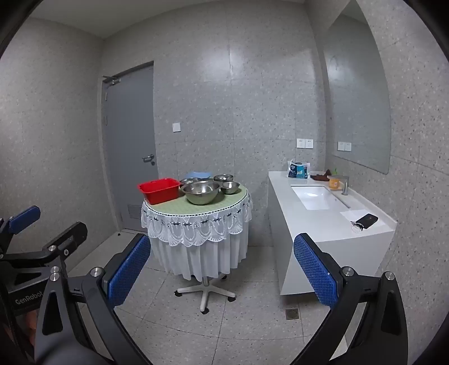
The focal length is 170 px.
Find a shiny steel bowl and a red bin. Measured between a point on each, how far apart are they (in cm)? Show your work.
Shiny steel bowl: pixel (200, 195), depth ≈ 75.9 cm
Red bin: pixel (161, 190), depth ≈ 80.9 cm
Gap in the image plane ≈ 20.0 cm
Depth gap = 80.9 - 75.9 = 5.0 cm
Total distance = √(gap in the image plane² + depth gap²) = √(20.0² + 5.0²) = 20.6 cm
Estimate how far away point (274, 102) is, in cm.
140.6
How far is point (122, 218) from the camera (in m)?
2.165
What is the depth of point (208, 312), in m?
1.002
